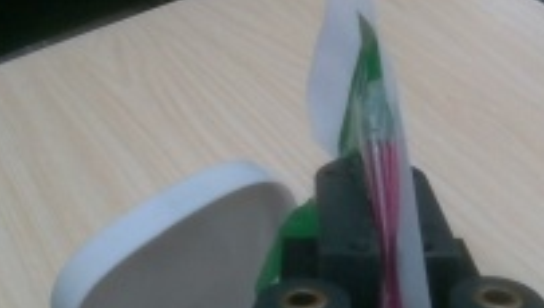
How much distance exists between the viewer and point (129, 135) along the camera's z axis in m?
0.416

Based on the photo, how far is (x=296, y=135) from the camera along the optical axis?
41.0 centimetres

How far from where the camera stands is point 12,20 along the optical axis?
972 mm

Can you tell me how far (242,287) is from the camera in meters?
0.192

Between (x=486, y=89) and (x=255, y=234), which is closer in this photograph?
(x=255, y=234)

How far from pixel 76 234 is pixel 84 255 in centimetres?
23.4

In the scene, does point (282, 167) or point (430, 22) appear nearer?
point (282, 167)

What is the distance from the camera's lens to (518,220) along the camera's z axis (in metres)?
0.354

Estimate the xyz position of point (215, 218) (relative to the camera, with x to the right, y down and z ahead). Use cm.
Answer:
(-1.4, 1.7, 15.5)

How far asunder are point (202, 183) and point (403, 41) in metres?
0.366

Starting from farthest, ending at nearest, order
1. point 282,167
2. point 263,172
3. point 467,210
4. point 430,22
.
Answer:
point 430,22, point 282,167, point 467,210, point 263,172

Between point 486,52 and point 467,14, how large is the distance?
0.173 ft

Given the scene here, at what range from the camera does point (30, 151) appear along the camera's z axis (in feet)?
1.340

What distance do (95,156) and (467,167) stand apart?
0.827ft

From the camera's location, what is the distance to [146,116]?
428 millimetres

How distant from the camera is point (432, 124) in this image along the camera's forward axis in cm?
41.3

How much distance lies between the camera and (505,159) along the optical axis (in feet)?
1.276

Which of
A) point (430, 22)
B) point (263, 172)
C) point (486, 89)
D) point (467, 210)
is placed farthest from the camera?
point (430, 22)

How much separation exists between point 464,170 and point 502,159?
0.096ft

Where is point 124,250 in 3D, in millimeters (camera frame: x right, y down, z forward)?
(-34, 23, 140)

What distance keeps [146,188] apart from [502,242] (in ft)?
0.743

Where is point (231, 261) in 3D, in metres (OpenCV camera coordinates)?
(-0.012, 0.032, 0.176)
